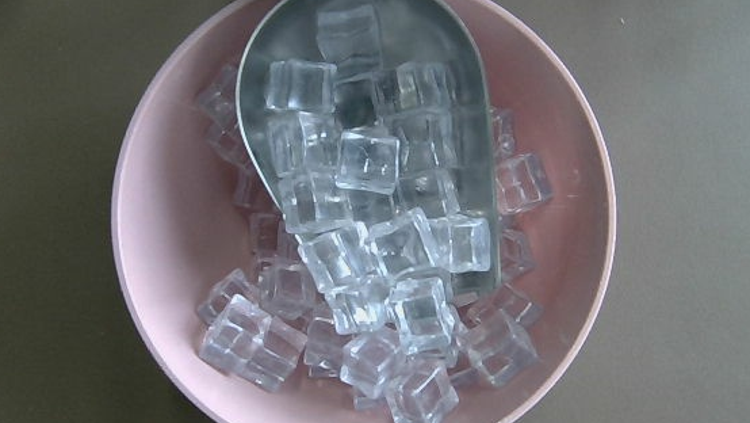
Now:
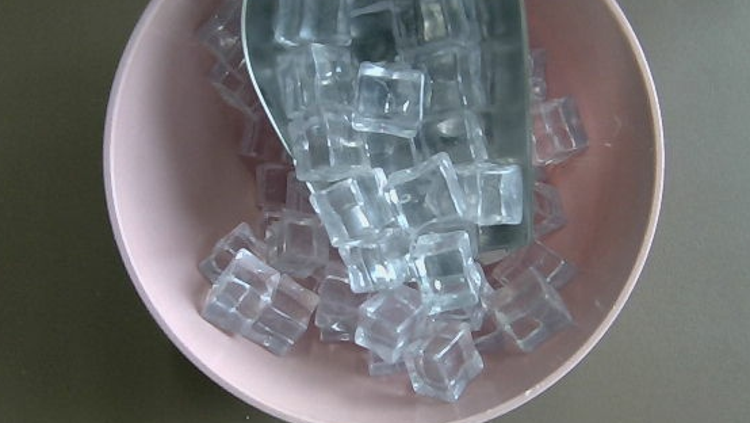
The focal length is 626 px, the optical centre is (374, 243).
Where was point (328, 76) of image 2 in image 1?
[314, 139]
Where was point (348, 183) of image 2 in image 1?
[332, 236]
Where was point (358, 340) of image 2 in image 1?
[343, 378]
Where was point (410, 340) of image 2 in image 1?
[391, 377]
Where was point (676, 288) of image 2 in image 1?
[641, 323]
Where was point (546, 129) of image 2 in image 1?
[513, 182]
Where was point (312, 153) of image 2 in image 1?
[299, 209]
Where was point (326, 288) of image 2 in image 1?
[314, 329]
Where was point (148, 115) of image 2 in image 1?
[151, 175]
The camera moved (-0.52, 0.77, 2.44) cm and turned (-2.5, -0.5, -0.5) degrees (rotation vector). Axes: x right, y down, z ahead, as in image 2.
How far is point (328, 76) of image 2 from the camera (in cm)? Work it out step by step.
In image 1: (314, 139)
Lens distortion: small
With the camera's turn undone = (314, 139) rotated by (2.5, 0.5, 0.5) degrees = (320, 110)
Shift in y = 110 − 76 = 34 px
Pixels from centre = 110 − 243 = -133 px
Depth = (focal length × move down − pixels from centre × move ahead) / shift = (626 × 0.77 − (-133) × 2.44) / 34 = (482.02 − (-324.52)) / 34 = 806.54 / 34 = 23.7 cm
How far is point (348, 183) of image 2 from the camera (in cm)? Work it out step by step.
In image 1: (332, 236)
Lens distortion: small
With the camera's turn undone = (332, 236) rotated by (2.5, 0.5, 0.5) degrees = (338, 208)
Shift in y = 208 − 183 = 25 px
Pixels from centre = 208 − 243 = -35 px
Depth = (focal length × move down − pixels from centre × move ahead) / shift = (626 × 0.77 − (-35) × 2.44) / 25 = (482.02 − (-85.4)) / 25 = 567.42 / 25 = 22.7 cm
